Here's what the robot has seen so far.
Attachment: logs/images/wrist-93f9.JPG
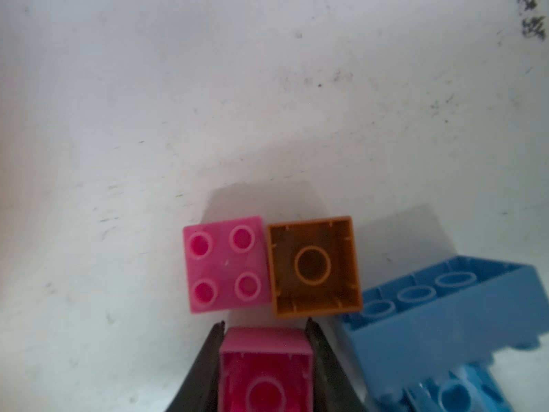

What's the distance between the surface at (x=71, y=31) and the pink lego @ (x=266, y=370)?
17.8 cm
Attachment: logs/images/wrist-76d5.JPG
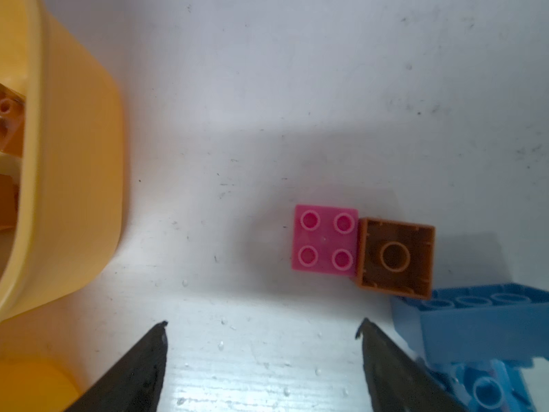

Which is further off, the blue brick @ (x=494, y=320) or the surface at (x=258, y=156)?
The surface at (x=258, y=156)
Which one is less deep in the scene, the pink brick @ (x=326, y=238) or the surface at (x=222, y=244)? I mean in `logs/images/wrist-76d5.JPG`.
The pink brick @ (x=326, y=238)
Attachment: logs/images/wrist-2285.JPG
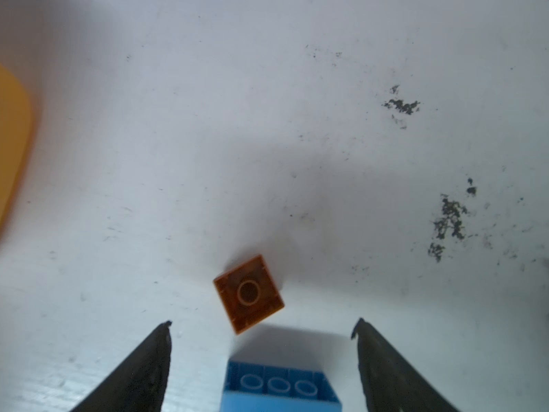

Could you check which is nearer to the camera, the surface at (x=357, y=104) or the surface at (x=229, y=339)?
The surface at (x=229, y=339)
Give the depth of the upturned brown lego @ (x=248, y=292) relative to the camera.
13.8 cm
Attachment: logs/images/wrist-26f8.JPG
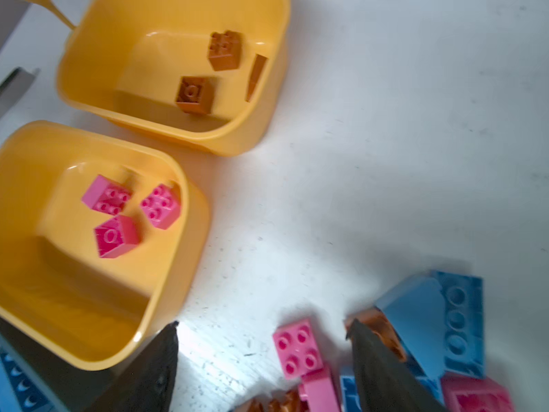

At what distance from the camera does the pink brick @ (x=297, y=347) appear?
18.3 cm
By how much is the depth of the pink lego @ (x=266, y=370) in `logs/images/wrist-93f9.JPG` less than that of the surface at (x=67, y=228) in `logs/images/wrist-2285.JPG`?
6.8 cm
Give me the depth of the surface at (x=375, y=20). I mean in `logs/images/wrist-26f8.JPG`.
25.4 cm
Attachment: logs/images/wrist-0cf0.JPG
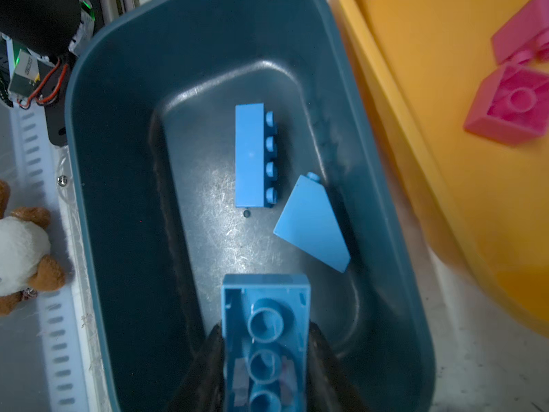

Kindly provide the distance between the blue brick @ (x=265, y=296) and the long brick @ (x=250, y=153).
9.1 cm
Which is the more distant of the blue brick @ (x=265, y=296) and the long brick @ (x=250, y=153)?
The long brick
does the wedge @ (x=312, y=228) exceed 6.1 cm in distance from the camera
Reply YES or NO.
YES
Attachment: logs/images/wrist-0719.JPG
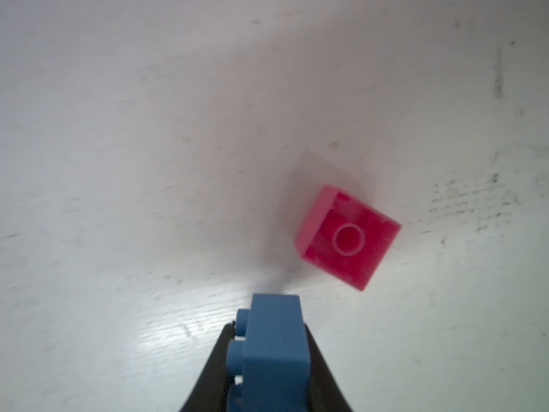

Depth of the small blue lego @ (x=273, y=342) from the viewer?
7.1 cm
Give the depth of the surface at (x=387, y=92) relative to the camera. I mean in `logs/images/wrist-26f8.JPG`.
23.4 cm
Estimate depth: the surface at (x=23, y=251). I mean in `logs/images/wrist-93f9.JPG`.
10.6 cm
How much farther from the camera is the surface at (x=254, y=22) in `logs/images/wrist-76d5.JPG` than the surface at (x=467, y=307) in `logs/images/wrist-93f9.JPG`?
7.3 cm
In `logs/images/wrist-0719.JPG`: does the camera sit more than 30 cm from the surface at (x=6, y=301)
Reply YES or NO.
NO
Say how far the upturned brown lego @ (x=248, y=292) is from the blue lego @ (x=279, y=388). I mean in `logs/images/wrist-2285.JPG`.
5.8 cm
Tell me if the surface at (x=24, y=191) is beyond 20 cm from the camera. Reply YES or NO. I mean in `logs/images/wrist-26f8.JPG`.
YES
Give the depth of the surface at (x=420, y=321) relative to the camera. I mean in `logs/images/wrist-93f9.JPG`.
7.8 cm
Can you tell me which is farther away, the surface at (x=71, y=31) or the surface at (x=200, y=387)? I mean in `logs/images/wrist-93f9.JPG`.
The surface at (x=71, y=31)
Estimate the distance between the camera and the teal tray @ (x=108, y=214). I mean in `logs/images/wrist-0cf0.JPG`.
14.3 cm
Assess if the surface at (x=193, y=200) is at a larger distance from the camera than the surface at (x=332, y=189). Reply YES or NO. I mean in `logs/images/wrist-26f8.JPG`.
NO
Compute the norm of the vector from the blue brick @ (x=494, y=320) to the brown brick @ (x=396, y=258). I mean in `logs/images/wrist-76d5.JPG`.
4.1 cm
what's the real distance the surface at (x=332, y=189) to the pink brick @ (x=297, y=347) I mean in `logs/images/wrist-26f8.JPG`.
13.1 cm
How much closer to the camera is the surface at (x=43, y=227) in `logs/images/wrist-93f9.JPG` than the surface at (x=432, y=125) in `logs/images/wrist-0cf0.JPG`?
5.8 cm
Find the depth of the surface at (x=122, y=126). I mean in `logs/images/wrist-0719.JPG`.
10.7 cm
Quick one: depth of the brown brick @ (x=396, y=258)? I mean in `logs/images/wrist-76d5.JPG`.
11.8 cm
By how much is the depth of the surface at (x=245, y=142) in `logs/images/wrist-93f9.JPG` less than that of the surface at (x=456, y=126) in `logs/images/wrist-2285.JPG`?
8.0 cm
